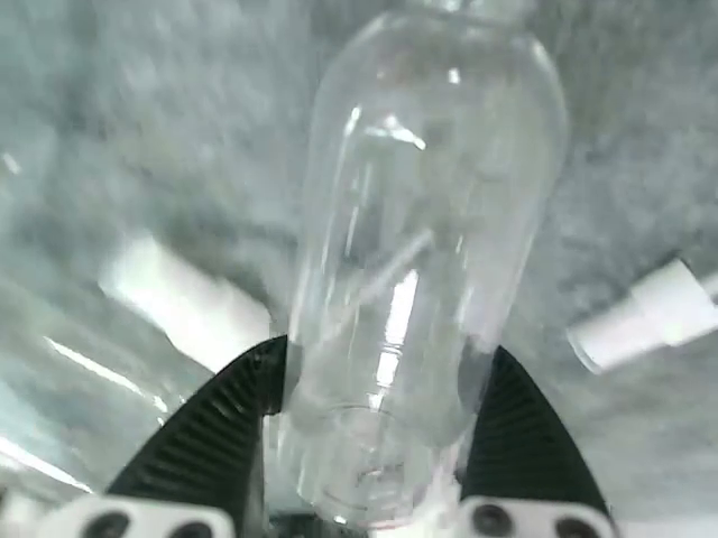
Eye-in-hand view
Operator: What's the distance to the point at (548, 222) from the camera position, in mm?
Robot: 148mm
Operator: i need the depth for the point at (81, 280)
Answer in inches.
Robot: 5.9in
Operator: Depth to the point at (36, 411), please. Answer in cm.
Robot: 18.5cm
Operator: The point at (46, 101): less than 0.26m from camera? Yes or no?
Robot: yes
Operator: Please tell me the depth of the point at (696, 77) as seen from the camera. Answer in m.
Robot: 0.122m
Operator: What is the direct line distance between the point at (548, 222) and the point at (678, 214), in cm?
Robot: 4.0cm
